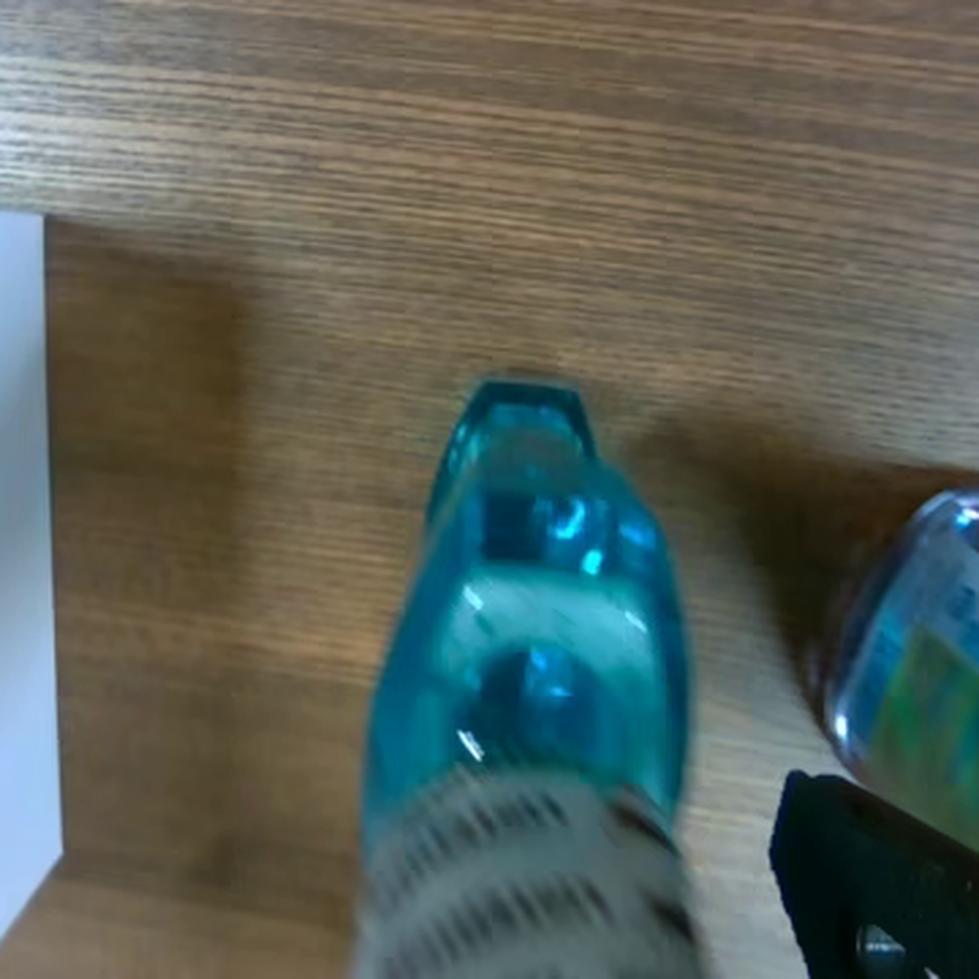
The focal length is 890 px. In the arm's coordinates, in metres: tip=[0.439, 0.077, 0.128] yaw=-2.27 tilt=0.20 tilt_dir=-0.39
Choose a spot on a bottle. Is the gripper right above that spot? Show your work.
Bottle: at (539, 654)
Spot straight below the gripper: (395, 810)
Error right in the image ≈ 0.014 m
Error up in the image ≈ 0.019 m
Image right, in the arm's axes = (cos(yaw), sin(yaw)) = (cos(-2.27), sin(-2.27)) = (-0.644, -0.765)
Image up, in the arm's axes = (-sin(yaw), cos(yaw)) = (0.765, -0.644)
Move = error right × image right + error up × image up = 0.014 × (-0.644, -0.765) + 0.019 × (0.765, -0.644) = (0.006, -0.023) m
Goal = tip + move = (0.439, 0.077) + (0.006, -0.023) = (0.445, 0.054) m
Distance to move = √(0.006² + (-0.023)²) = 0.024 m
Lined up (within 0.02 m)? 0.024 ≥ 0.02, so no
